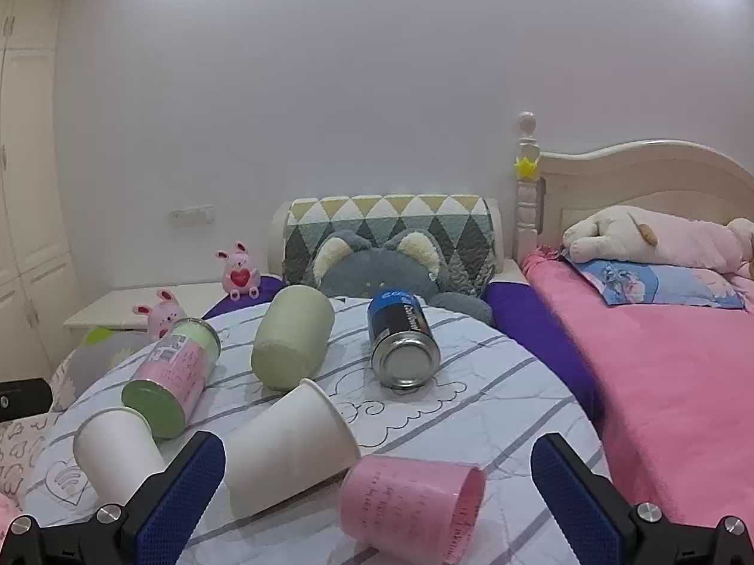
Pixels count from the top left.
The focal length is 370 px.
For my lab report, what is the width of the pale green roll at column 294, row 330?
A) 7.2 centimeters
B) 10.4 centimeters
A) 7.2 centimeters
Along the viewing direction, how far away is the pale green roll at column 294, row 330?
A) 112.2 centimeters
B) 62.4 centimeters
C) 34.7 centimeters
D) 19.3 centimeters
C) 34.7 centimeters
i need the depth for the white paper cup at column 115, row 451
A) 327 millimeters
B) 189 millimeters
B) 189 millimeters
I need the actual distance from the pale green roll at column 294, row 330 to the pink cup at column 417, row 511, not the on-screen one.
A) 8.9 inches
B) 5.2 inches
A) 8.9 inches
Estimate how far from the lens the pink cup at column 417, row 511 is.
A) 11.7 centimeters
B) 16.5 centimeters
B) 16.5 centimeters
